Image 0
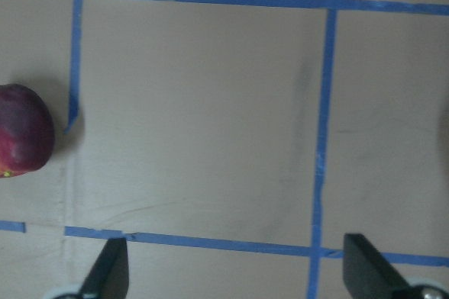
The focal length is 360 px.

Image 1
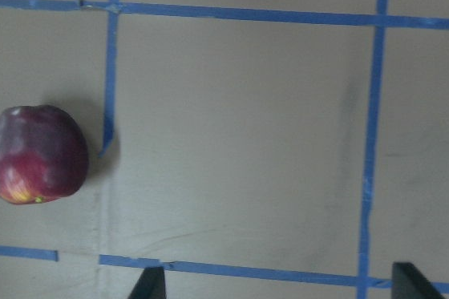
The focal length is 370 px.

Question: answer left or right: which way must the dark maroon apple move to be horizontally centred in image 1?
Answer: right

